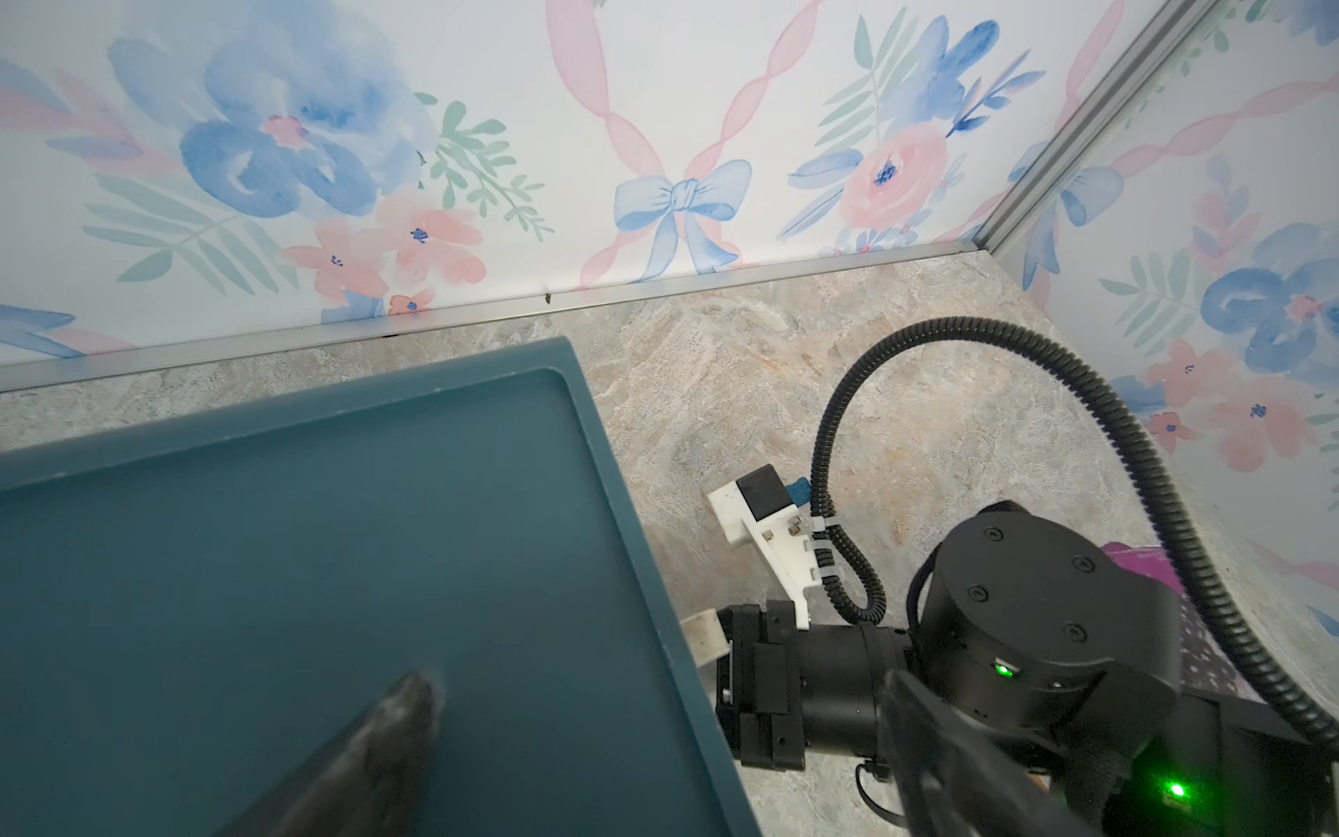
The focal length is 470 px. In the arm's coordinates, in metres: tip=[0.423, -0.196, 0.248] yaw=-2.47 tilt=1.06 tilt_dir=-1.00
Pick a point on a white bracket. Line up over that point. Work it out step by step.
White bracket: at (778, 533)
Spot straight below the gripper: (652, 697)
Gap right in the image ≈ 0.094 m
Gap up in the image ≈ 0.089 m
Image right, in the arm's axes = (cos(yaw), sin(yaw)) = (cos(-2.47), sin(-2.47)) = (-0.783, -0.622)
Image up, in the arm's axes = (-sin(yaw), cos(yaw)) = (0.622, -0.783)
Move = gap right · image right + gap up · image up = 0.094 · (-0.783, -0.622) + 0.089 · (0.622, -0.783) = (-0.018, -0.128) m
New position = tip + move = (0.423, -0.196) + (-0.018, -0.128) = (0.405, -0.324) m
Distance to move = √((-0.018)² + (-0.128)²) = 0.129 m
Lined up to begin with (within 0.02 m)? 0.129 ≥ 0.02, so no
